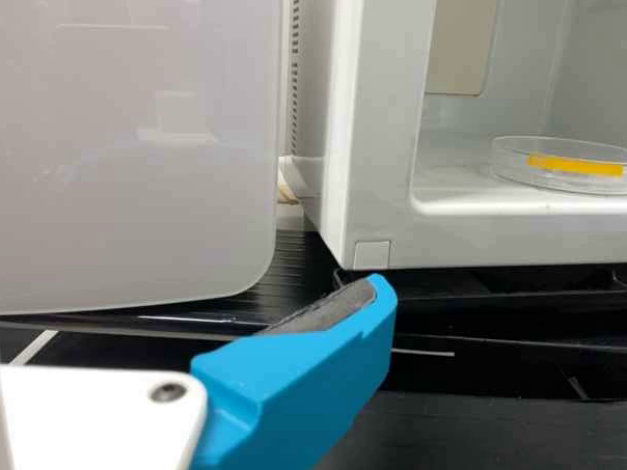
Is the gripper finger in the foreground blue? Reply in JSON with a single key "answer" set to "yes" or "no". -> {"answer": "yes"}
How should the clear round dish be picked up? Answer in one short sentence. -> Grip it gently by its sides and keep it level.
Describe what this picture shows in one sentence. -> A blue gripper finger with a dark pad is in front of an open white microwave-like appliance that holds a clear round dish with a yellow-orange strip on it.
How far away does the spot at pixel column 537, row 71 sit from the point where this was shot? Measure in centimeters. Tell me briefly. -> 49.1 centimeters, roughly.
